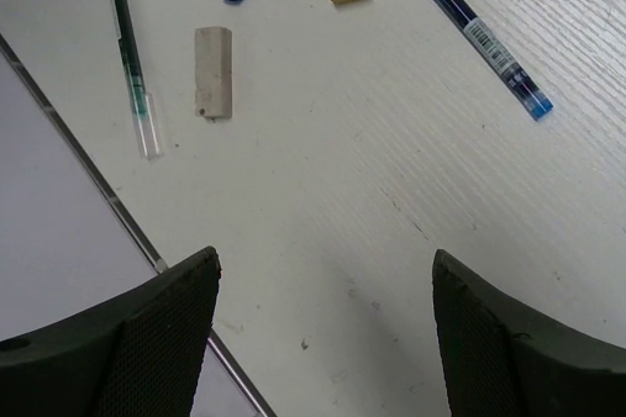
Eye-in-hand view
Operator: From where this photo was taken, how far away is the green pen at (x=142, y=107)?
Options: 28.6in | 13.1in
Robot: 13.1in
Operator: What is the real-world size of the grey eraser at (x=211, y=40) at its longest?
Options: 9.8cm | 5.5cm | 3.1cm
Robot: 5.5cm
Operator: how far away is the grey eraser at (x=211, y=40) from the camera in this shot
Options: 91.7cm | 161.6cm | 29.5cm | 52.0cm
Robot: 29.5cm
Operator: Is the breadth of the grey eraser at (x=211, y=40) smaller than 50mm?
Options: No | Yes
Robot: Yes
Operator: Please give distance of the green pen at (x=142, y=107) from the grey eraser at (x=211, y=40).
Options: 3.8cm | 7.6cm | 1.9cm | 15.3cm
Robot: 7.6cm
